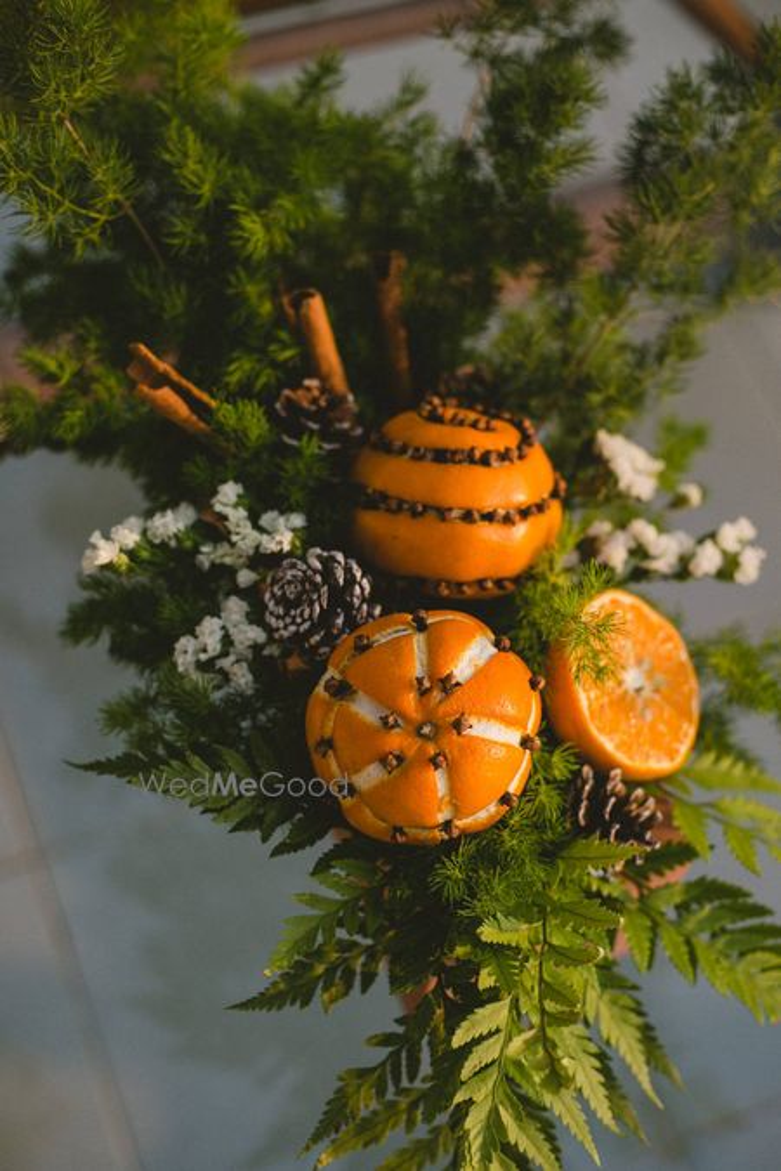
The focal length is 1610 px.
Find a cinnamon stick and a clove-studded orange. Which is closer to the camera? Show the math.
Cinnamon stick: pixel (394, 323), depth ≈ 56.5 cm
Clove-studded orange: pixel (424, 726), depth ≈ 48.6 cm
Comparison: 48.6 < 56.5
Answer: clove-studded orange
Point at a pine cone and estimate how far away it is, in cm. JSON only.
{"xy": [316, 601], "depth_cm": 51.0}
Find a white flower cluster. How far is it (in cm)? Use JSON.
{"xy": [679, 550], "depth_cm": 58.6}
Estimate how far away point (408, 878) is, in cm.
51.5
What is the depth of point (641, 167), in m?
0.564
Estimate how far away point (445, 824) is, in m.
0.494
